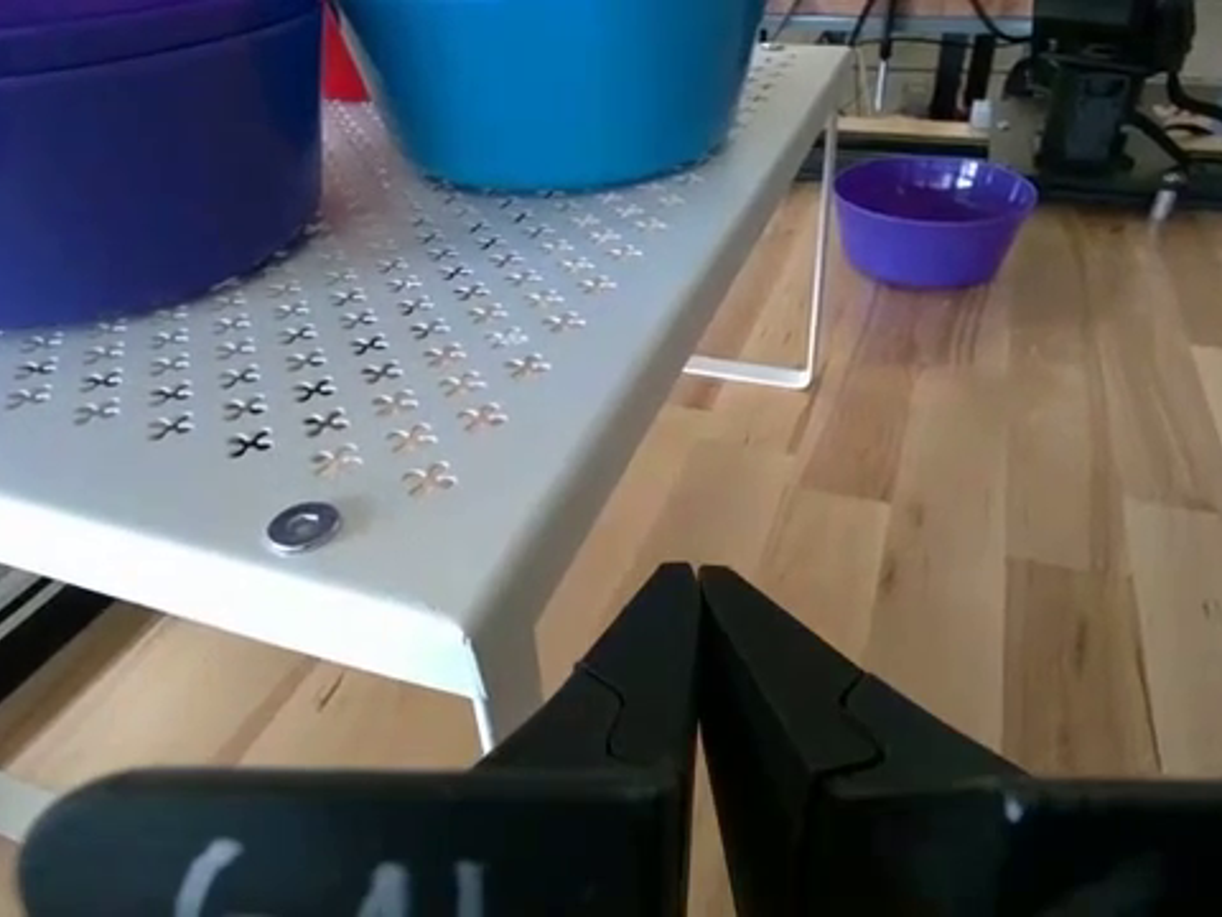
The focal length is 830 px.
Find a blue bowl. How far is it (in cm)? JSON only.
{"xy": [543, 92], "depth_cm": 19.2}
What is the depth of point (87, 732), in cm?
27.5
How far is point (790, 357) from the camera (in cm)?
43.9
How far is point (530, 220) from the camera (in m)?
0.204
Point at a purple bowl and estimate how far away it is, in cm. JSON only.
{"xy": [912, 253], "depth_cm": 47.7}
